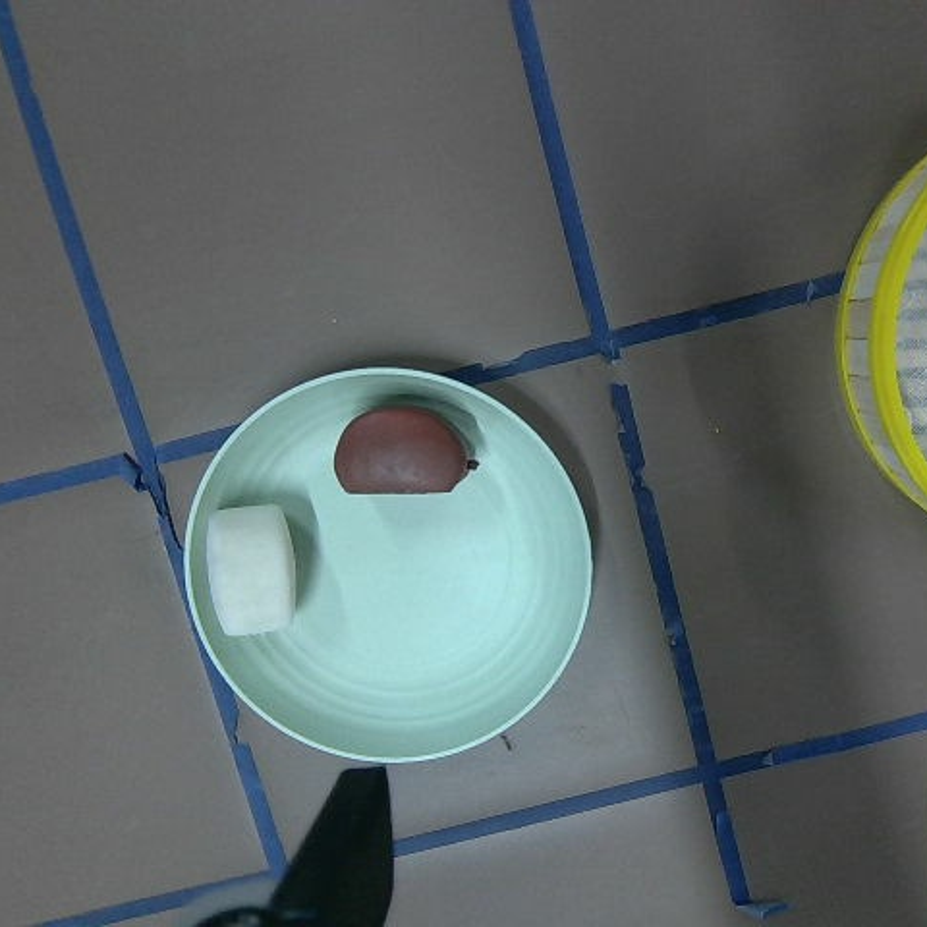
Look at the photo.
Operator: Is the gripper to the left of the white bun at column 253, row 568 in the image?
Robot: no
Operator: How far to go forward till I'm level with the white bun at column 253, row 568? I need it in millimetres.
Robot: 267 millimetres
